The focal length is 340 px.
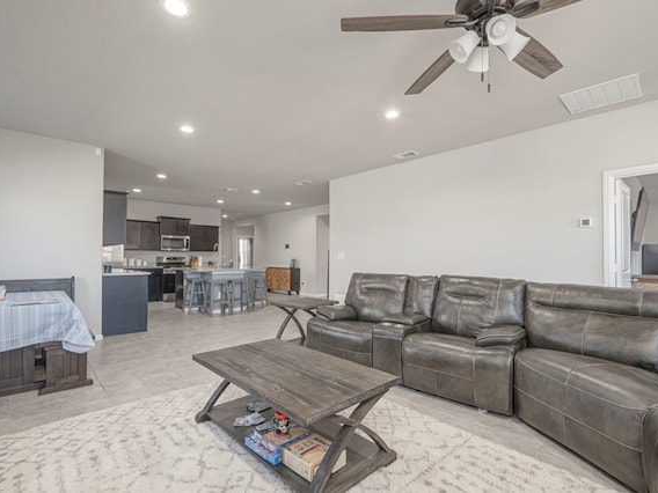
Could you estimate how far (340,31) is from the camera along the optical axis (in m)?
2.21

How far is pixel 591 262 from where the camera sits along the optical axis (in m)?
3.64

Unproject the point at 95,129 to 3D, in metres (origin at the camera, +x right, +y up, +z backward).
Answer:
(-2.74, 1.38, -3.98)

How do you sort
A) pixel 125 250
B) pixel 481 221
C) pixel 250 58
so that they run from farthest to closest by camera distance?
pixel 125 250 → pixel 481 221 → pixel 250 58

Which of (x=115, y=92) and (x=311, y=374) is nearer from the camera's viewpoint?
(x=311, y=374)

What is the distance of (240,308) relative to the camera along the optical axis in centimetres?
744

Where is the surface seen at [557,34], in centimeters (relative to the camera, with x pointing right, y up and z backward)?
(152, 141, -223)

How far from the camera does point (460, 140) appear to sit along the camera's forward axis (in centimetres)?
440

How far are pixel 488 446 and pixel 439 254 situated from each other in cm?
311

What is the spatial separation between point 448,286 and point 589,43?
229 cm

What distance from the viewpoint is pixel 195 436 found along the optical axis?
2255 mm

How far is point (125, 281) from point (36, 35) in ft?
12.2

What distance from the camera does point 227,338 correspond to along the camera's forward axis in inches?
193

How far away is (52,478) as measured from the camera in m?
1.83

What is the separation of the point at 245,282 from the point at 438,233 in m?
4.45

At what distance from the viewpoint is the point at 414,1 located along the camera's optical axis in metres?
1.94

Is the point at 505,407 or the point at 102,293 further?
the point at 102,293

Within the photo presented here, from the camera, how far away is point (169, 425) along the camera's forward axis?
94.8 inches

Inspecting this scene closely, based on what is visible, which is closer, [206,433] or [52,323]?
[206,433]

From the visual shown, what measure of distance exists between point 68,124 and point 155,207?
6088mm

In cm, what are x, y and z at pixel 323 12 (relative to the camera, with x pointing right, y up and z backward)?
(-3, 141, -202)

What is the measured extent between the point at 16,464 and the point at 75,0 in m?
2.68

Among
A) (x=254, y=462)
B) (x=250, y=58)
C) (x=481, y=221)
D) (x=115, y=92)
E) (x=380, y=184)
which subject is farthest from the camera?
(x=380, y=184)
